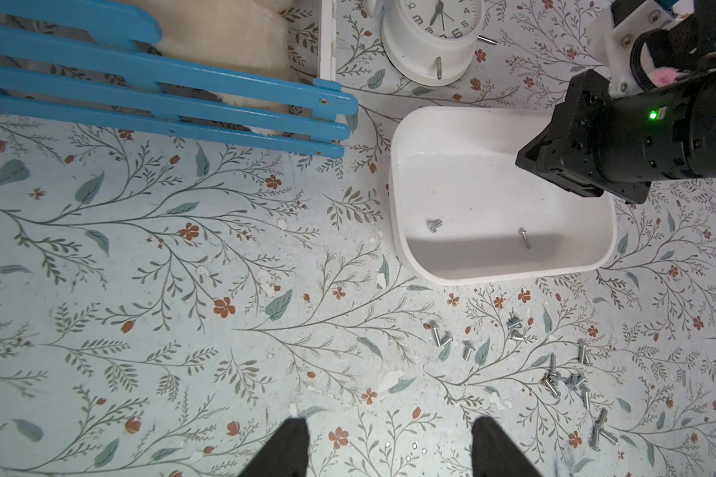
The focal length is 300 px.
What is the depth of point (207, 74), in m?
0.213
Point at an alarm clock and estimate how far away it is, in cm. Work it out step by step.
Position in the image: (427, 41)
Endpoints: (382, 43), (476, 43)
Size in the image = 476 - 382 = 94 px
Actual size ≈ 10.4 cm
Depth = focal length · actual size / size in the image = 300 · 10.4 / 94 = 33.2 cm
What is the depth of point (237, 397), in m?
0.280
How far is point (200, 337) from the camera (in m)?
0.280
